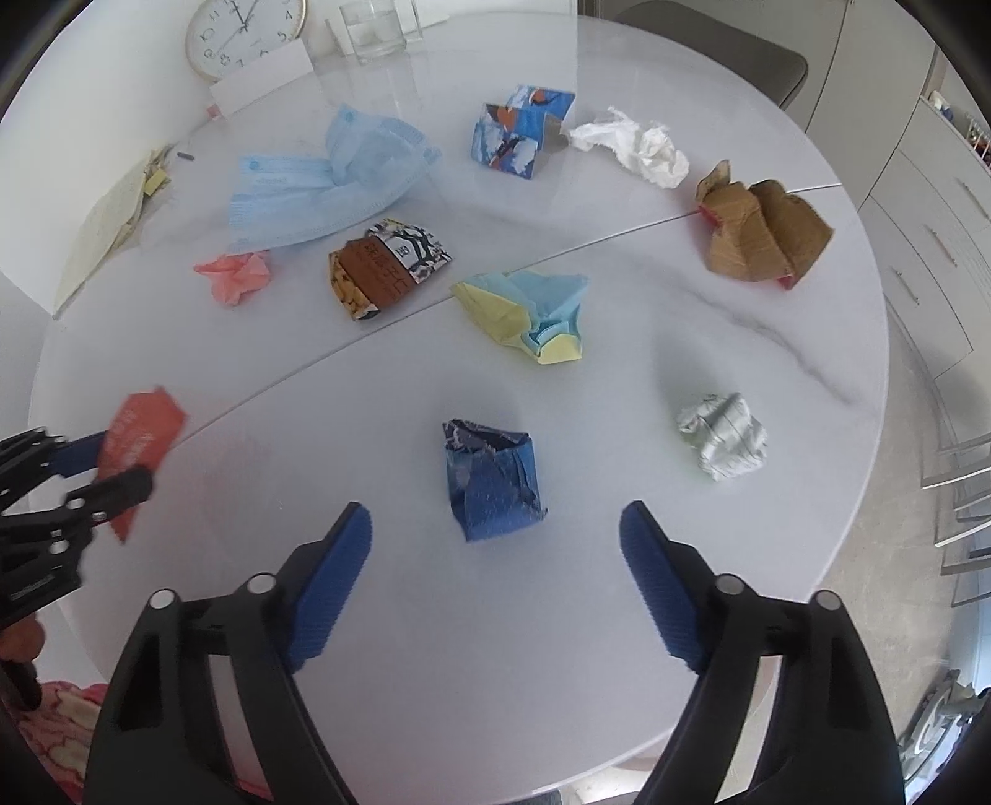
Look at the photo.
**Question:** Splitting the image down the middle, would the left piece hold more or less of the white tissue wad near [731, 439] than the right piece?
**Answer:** Less.

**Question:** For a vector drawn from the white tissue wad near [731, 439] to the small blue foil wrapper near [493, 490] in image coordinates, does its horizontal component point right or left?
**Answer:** Left.

